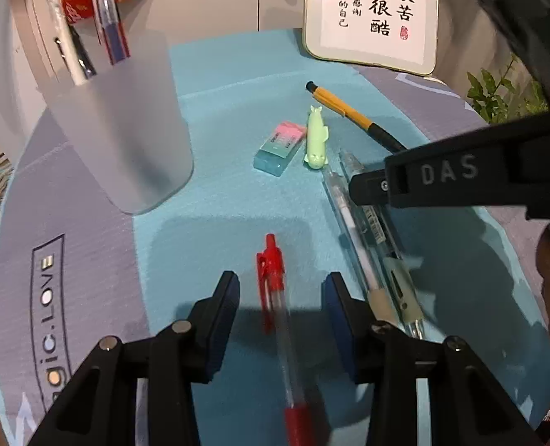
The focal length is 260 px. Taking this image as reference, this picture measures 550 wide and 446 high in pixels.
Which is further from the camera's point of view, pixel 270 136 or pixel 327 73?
pixel 327 73

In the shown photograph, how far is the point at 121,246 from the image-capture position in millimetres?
138

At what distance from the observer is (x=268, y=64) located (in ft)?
0.840

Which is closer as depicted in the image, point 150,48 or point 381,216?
point 150,48

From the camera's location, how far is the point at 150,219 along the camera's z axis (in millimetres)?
149

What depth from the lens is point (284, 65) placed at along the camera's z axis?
0.836ft

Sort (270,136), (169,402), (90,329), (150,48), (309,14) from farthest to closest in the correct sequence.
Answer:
(309,14)
(270,136)
(90,329)
(150,48)
(169,402)

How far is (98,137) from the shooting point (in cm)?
9.5

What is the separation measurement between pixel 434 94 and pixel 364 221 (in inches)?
9.49

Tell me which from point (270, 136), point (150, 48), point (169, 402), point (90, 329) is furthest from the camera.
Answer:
point (270, 136)

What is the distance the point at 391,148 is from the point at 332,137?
0.161ft

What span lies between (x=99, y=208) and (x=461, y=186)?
0.199m

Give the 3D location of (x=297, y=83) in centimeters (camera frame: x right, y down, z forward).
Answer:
(2.1, -14.2, 23.2)

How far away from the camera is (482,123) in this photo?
8.94 inches

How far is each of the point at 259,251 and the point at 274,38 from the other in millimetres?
334

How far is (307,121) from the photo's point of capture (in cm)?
18.9

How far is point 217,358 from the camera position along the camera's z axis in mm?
76

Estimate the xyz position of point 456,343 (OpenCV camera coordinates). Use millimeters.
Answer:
(58, 40, 61)

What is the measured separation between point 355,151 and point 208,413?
19.6 centimetres

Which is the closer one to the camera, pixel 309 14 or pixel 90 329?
pixel 90 329

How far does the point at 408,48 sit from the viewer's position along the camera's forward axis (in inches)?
9.75

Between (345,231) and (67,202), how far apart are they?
209mm

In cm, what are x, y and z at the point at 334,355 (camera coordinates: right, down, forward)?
(2.8, 6.5, 11.0)
